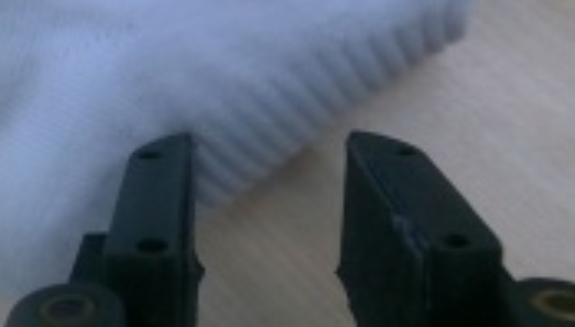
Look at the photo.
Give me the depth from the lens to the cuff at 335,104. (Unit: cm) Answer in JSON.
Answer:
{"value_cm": 9.4}
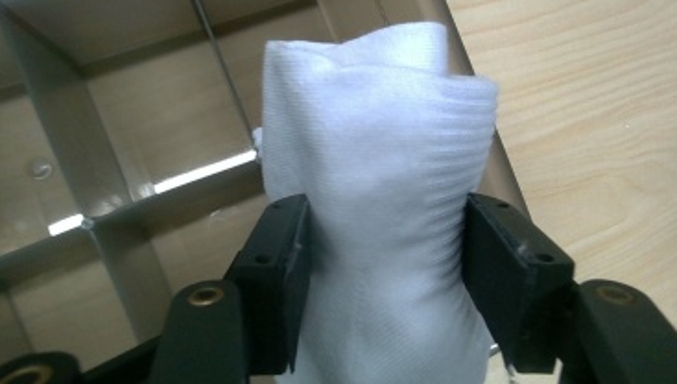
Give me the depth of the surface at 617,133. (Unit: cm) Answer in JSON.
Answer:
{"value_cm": 21.9}
